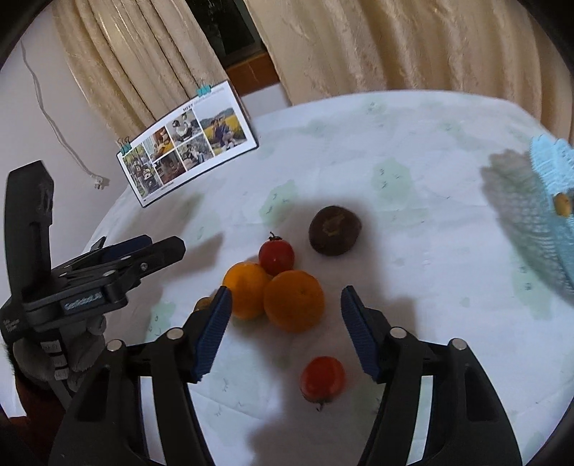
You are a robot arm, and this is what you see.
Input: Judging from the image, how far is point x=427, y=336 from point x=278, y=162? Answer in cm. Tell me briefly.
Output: approx 28.0 centimetres
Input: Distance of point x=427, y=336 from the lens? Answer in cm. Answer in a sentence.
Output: That's 10.4 centimetres.
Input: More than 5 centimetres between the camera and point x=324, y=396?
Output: yes
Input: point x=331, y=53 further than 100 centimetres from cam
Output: no
